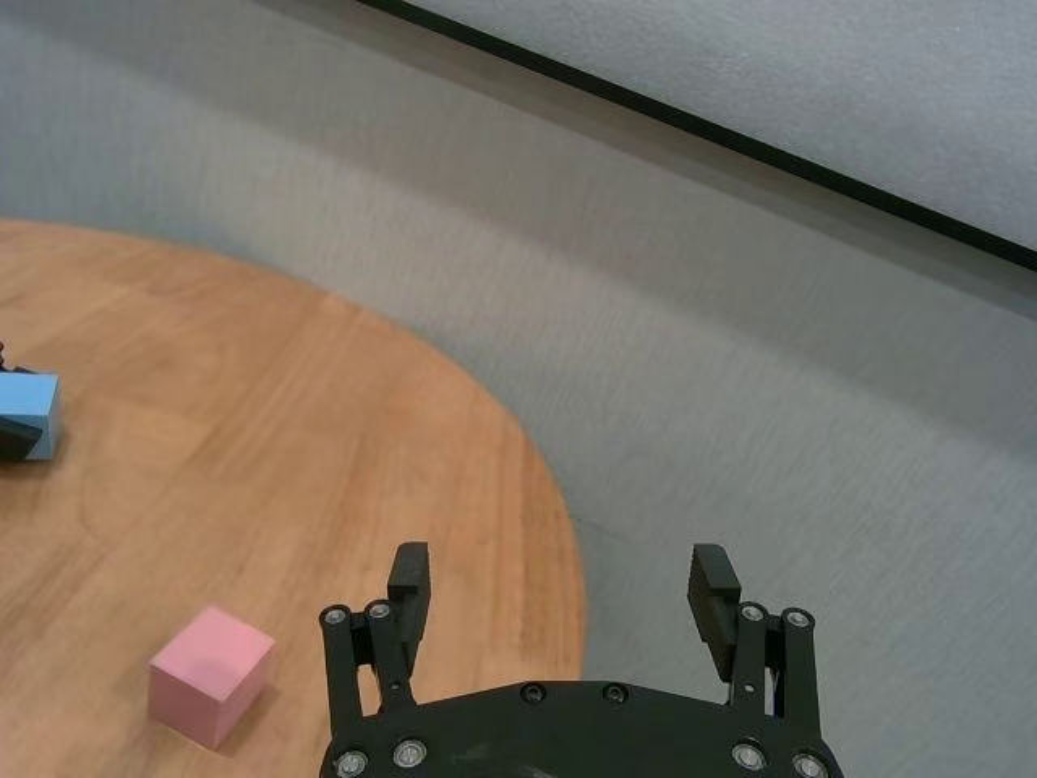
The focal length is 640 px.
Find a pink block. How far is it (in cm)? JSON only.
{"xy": [206, 679], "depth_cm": 22.1}
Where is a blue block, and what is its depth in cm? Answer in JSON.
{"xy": [26, 393], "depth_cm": 31.1}
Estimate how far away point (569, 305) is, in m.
0.539
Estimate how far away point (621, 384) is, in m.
0.554
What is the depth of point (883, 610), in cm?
56.8
